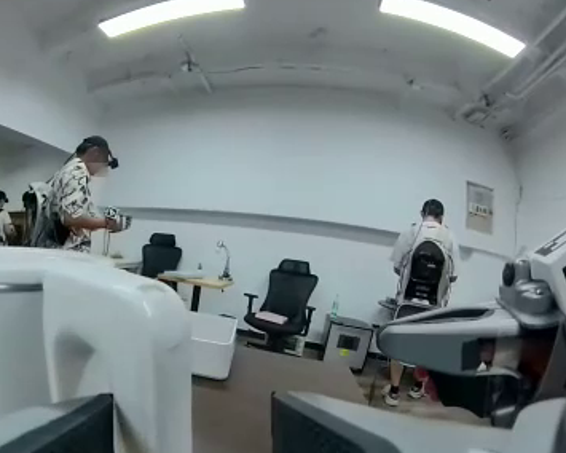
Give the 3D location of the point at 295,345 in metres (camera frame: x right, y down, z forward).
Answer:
(0.185, 1.187, 2.325)

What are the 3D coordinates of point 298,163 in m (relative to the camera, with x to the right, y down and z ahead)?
(0.184, -0.681, 2.750)

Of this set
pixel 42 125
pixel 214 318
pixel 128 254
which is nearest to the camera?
pixel 214 318

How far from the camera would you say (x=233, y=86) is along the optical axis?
283.7 centimetres

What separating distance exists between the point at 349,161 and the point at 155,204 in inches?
89.77

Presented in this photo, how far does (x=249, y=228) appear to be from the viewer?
8.981 ft

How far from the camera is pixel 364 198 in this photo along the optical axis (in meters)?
2.732

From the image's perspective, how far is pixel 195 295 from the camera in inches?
81.48

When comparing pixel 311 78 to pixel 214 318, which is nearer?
pixel 214 318

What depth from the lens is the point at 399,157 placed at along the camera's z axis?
279.2 cm

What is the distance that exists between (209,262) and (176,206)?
78.9cm

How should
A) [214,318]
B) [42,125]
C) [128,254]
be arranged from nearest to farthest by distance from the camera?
1. [214,318]
2. [42,125]
3. [128,254]

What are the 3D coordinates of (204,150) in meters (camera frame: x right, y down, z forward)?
(-0.864, -0.920, 2.751)

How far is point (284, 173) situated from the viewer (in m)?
2.738

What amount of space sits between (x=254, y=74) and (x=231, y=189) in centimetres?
134.6

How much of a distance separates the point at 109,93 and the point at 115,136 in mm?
640

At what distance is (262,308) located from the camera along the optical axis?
2348 mm

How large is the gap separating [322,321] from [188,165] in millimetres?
2364

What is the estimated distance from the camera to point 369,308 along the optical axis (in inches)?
104.42

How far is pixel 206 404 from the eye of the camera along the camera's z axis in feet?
1.039

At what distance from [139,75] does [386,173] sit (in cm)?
302.5

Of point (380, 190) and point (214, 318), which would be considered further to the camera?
point (380, 190)
